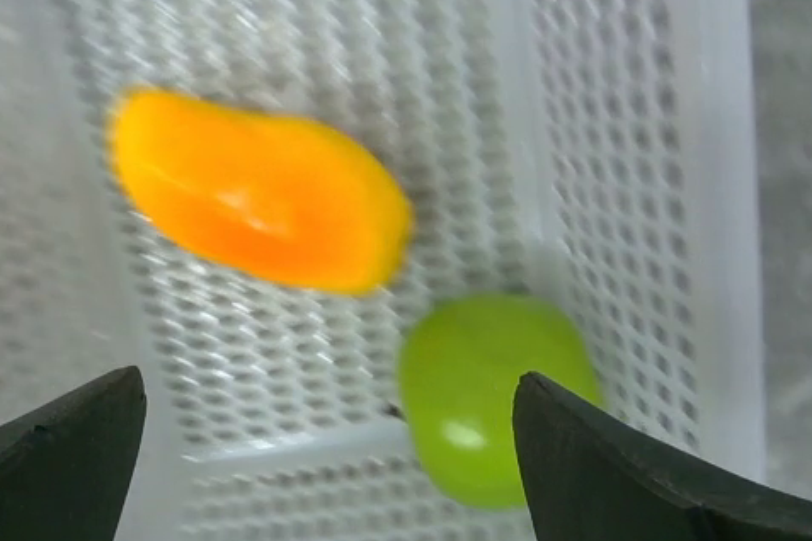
lateral correction for the basket near [640, 70]: right
estimated depth of the basket near [640, 70] (mm): 189
